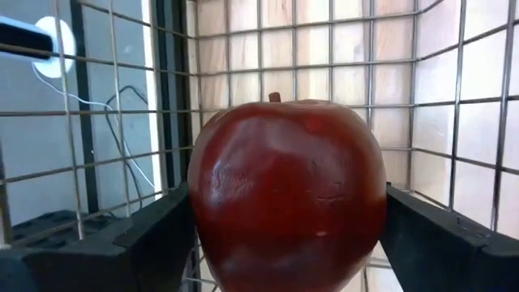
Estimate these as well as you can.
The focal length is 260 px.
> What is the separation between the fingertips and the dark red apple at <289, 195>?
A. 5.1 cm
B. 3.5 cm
B. 3.5 cm
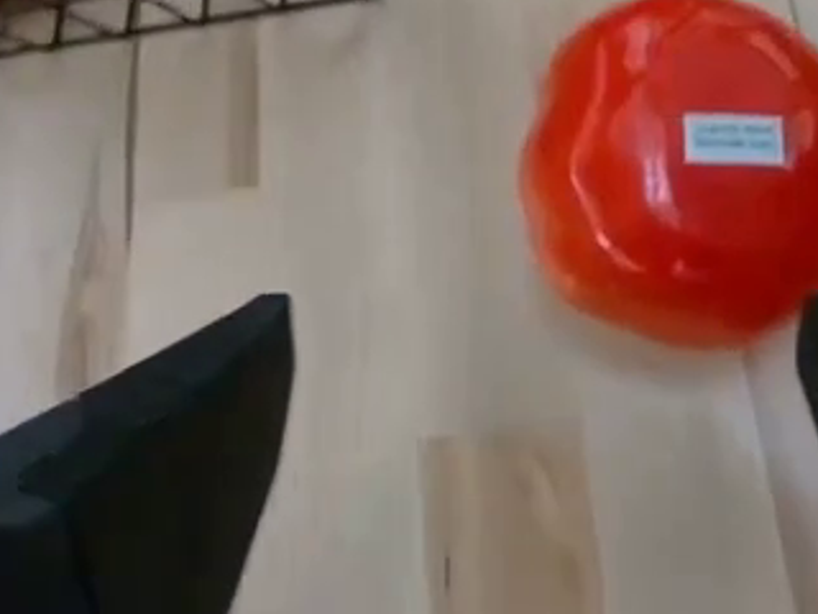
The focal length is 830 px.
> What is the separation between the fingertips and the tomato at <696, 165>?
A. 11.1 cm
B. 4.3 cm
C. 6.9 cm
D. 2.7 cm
C. 6.9 cm
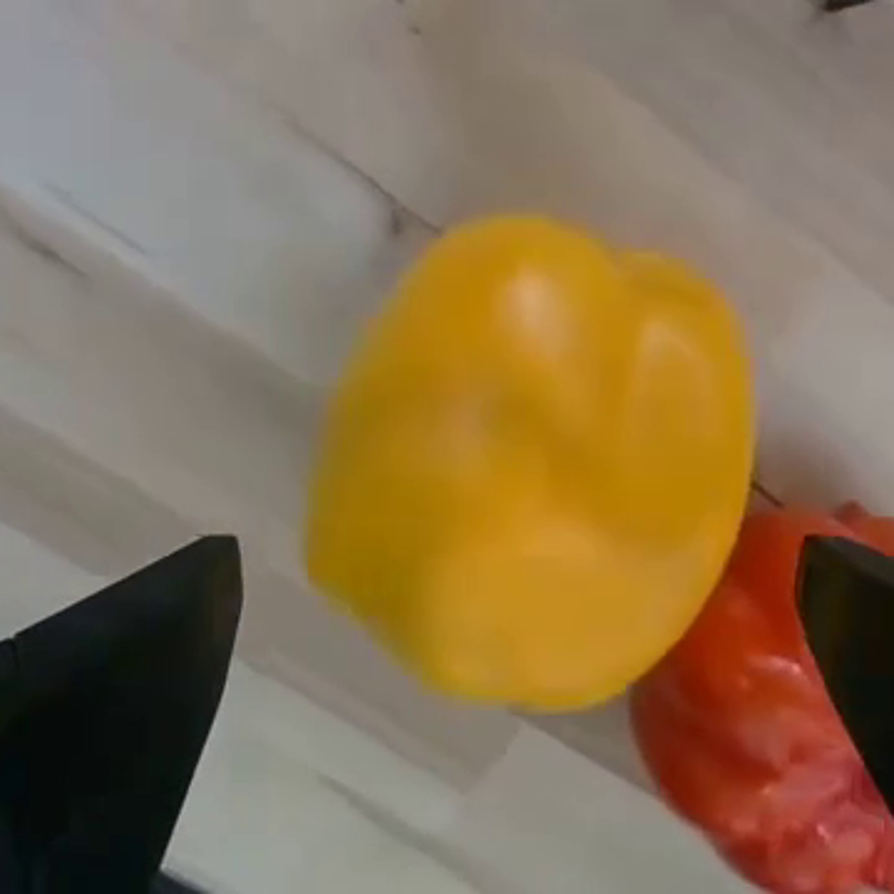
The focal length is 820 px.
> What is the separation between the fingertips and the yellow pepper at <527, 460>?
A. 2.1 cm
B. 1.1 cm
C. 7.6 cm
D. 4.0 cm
A. 2.1 cm
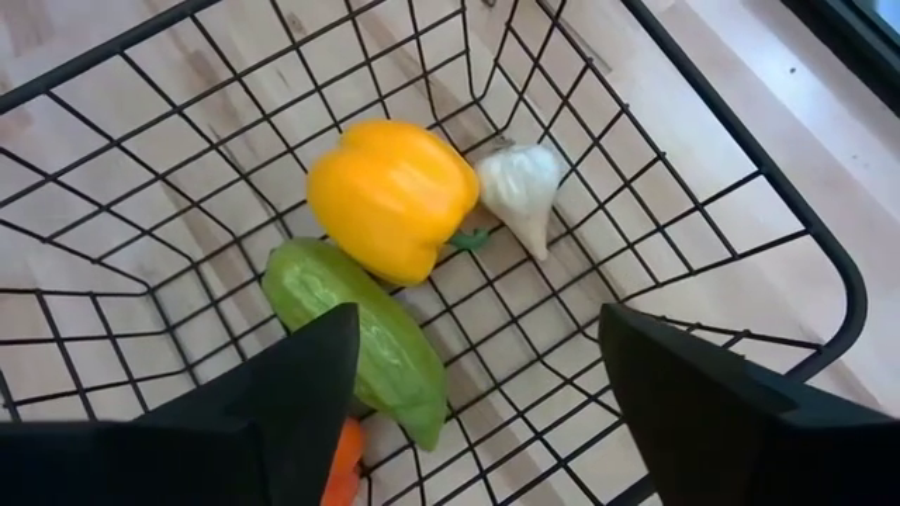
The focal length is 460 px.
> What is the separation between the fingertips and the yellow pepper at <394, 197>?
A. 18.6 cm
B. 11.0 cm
B. 11.0 cm
